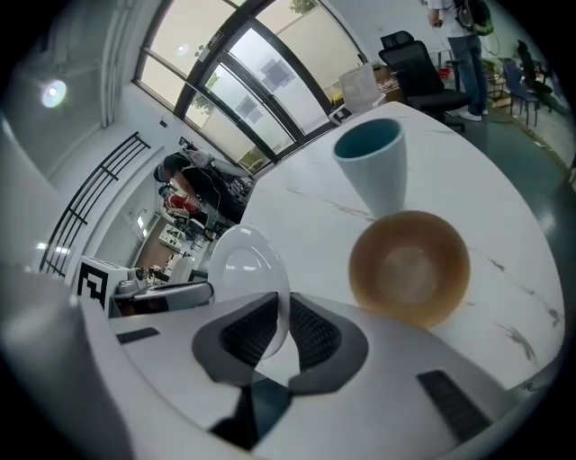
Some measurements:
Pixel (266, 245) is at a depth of 12.8 centimeters.
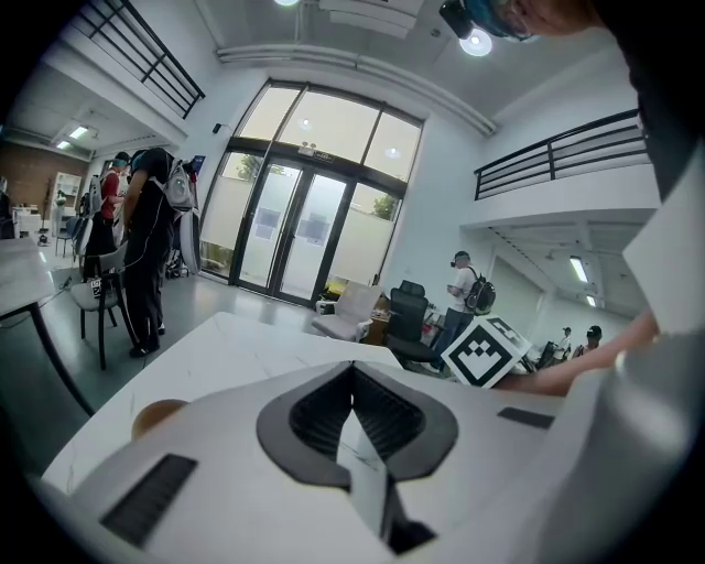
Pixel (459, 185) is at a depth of 266.7 centimeters.
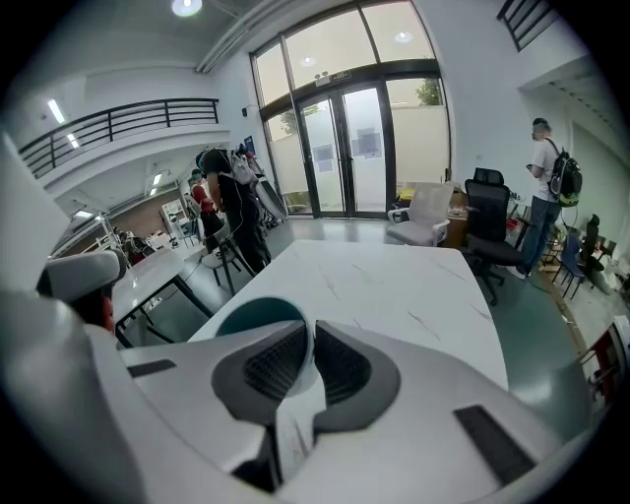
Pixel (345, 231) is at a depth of 256.3 centimeters.
